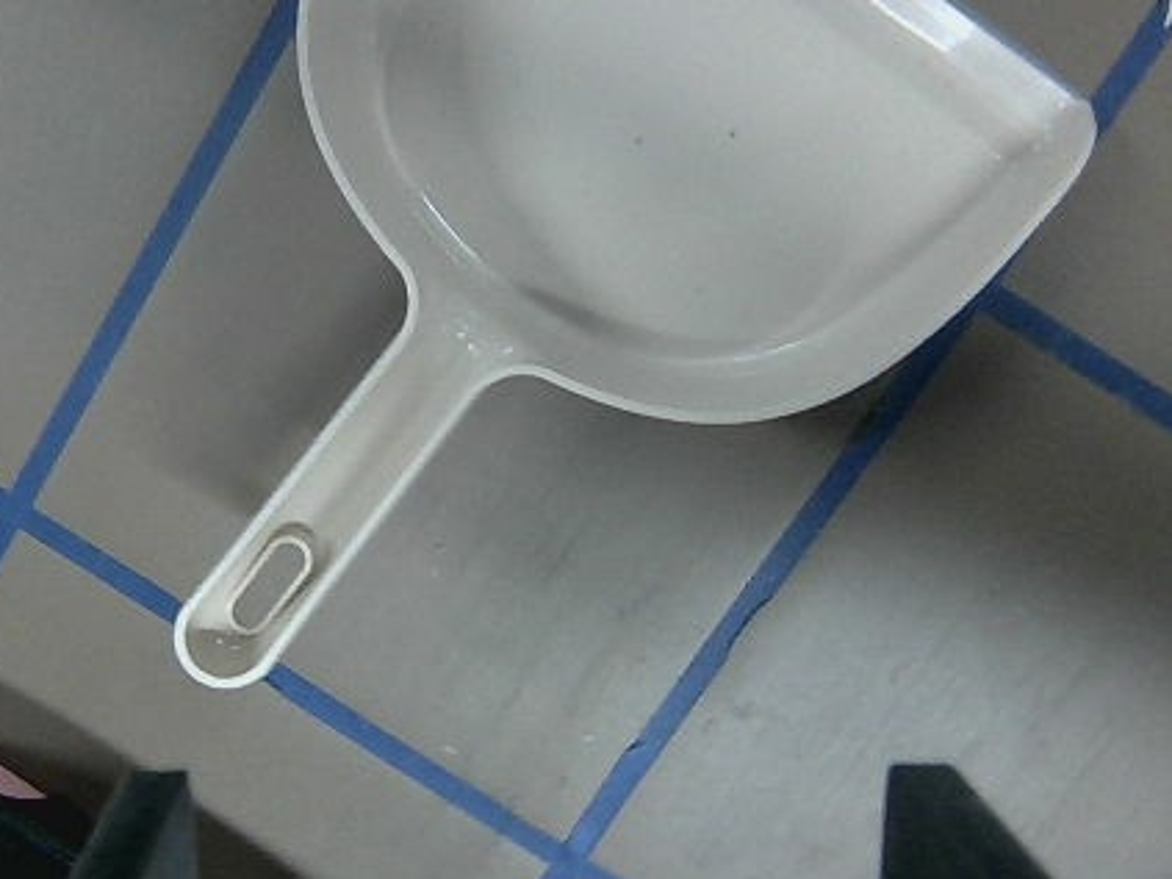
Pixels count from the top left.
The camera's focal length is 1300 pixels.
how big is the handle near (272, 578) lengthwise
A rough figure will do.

0.13 metres

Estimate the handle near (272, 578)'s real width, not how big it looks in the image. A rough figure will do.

0.03 metres

